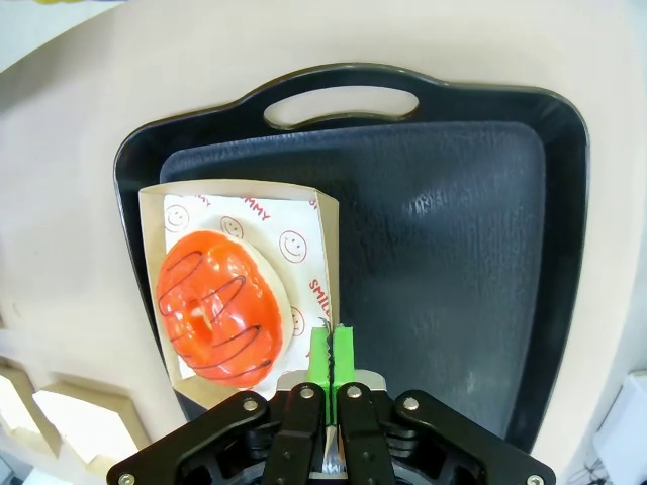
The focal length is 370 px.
Input: Report the point-to-point distance between the surface at (567, 162) and the surface at (528, 281).
Output: 3 inches
Input: depth check: the surface at (567, 162) vs the surface at (104, 200), which is farther
Output: The surface at (104, 200)
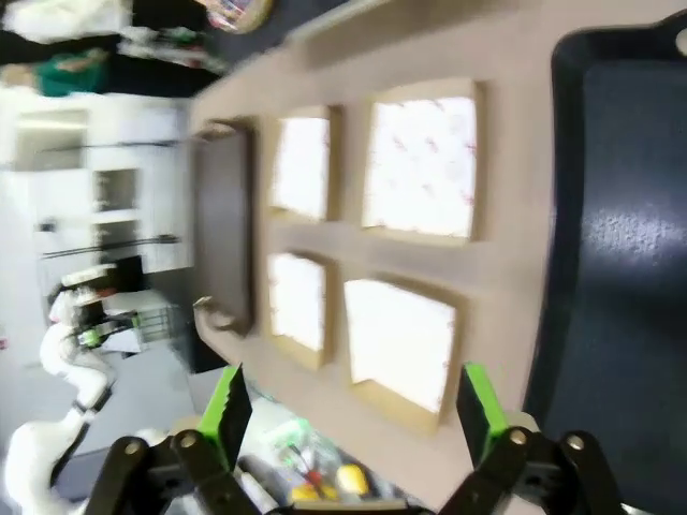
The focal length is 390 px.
Input: Report the point-to-point distance between the surface at (457, 159) and the surface at (239, 221).
Output: 17 inches
Input: depth check: the surface at (44, 103) vs the surface at (584, 64), which is farther
Output: The surface at (44, 103)
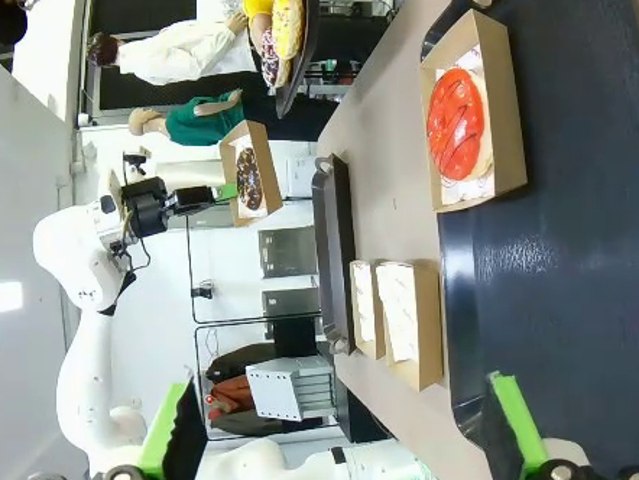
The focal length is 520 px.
Input: Report the point-to-point distance between the surface at (190, 104) and the surface at (477, 49).
Output: 110 inches
Input: depth check: the surface at (477, 49) vs the surface at (581, 424), which is farther
Output: The surface at (477, 49)
